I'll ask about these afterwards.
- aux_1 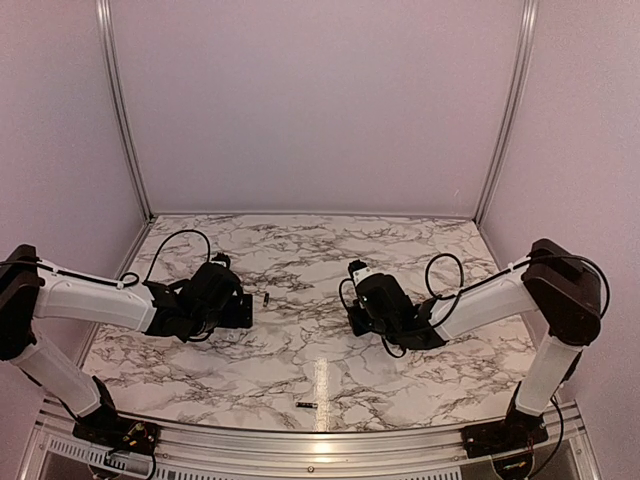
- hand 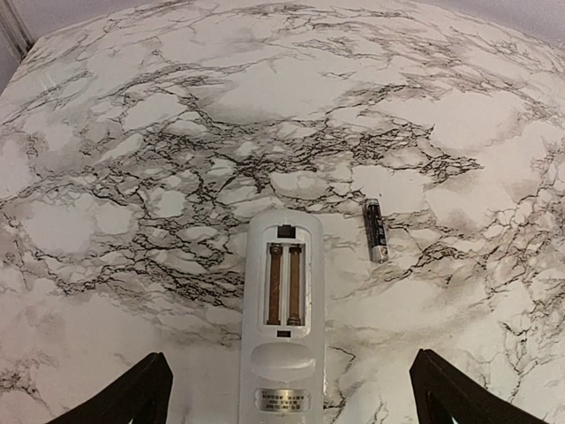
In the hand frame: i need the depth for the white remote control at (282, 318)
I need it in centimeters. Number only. 15.0
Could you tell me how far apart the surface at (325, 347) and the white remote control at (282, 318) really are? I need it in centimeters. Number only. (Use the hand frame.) 3.5
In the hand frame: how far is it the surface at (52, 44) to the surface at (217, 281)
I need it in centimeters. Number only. 44.0
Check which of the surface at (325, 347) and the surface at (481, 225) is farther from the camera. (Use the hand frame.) surface at (481, 225)
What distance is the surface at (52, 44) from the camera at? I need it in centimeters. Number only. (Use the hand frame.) 29.2
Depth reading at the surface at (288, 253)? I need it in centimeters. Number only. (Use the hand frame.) 16.4
